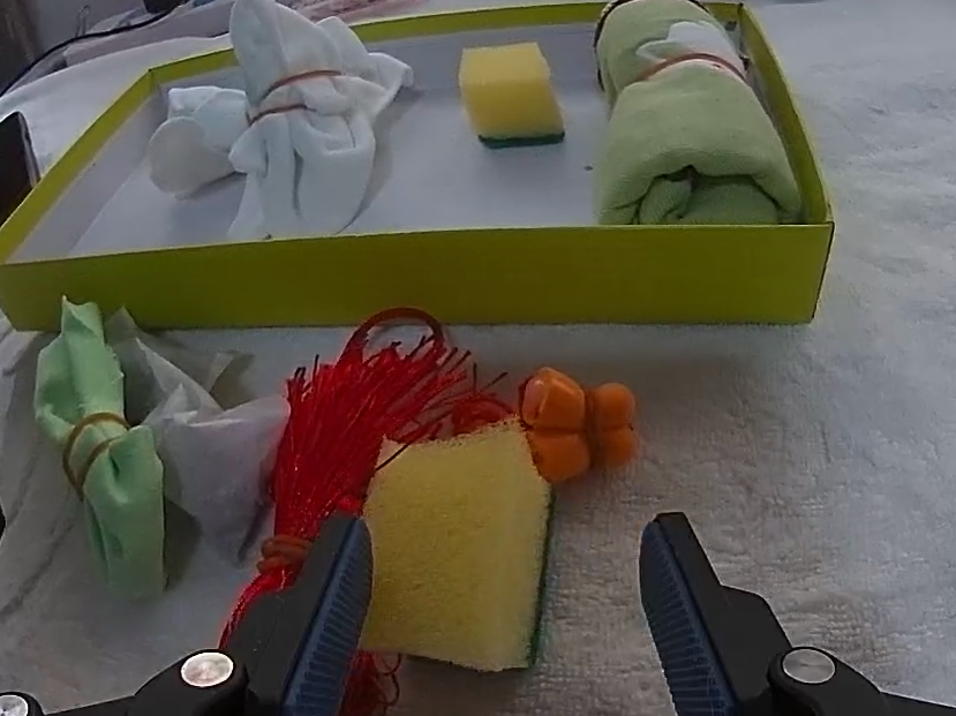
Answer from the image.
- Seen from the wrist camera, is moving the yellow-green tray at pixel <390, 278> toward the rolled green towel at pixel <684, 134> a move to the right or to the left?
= right
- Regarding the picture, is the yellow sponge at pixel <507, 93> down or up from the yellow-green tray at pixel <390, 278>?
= up
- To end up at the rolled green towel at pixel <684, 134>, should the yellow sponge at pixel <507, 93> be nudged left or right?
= right
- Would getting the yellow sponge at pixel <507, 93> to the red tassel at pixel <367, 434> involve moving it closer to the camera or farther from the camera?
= closer
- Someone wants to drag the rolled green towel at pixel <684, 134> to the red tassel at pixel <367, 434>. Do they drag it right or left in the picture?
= left
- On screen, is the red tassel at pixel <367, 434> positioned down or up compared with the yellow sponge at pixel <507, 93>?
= down
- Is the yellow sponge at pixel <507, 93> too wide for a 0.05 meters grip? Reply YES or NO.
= NO
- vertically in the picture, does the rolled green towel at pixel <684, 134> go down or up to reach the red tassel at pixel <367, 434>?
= down
